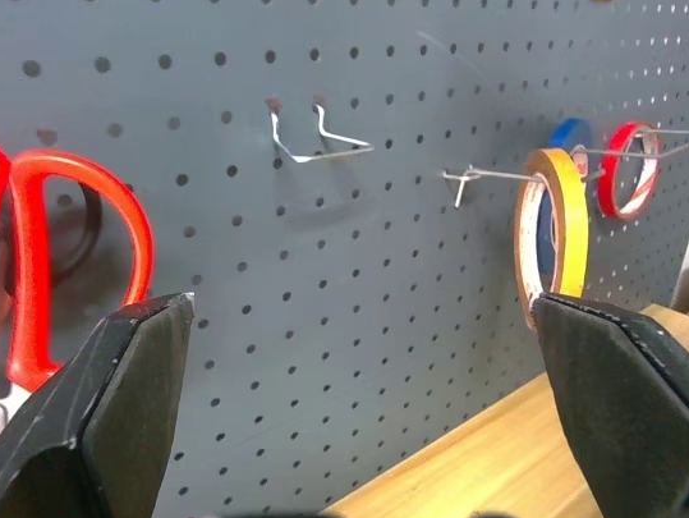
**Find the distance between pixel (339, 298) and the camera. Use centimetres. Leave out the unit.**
30.3

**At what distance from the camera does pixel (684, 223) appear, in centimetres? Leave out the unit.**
59.2

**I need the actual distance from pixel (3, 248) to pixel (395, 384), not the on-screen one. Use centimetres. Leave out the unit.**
26.4

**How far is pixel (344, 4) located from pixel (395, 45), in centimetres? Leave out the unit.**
3.8

